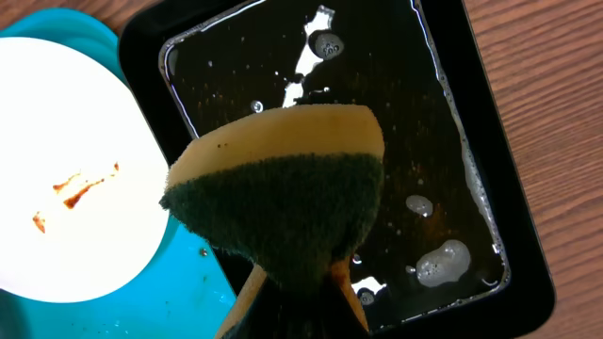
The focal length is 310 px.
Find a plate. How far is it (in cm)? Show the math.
Location: (82, 224)
Edge pixels: (83, 55), (83, 299)
Apparent span = 299 - 55 = 244 px
Actual span ≈ 17.6 cm
Depth = focal length * actual span / apparent span = 310 * 17.6 / 244 = 22.4 cm
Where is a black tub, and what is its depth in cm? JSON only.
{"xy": [503, 311], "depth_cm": 21.4}
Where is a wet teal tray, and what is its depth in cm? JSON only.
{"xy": [172, 304], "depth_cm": 24.8}
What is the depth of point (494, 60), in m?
0.200
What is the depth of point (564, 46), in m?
0.196
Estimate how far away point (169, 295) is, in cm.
24.6
